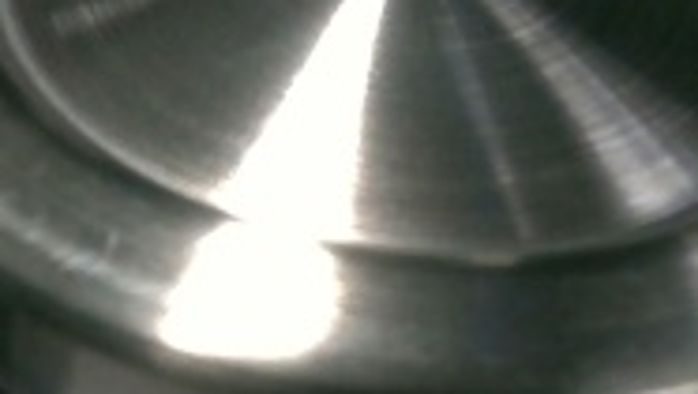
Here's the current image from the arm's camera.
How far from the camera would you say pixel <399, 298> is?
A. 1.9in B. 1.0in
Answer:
A
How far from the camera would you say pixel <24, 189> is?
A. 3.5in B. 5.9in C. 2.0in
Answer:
C
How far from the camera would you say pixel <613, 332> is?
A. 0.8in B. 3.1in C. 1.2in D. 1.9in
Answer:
D
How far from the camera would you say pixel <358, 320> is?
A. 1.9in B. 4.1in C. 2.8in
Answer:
A
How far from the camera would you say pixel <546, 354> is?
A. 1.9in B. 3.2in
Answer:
A
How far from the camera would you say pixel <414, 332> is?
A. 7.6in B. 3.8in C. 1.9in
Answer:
C
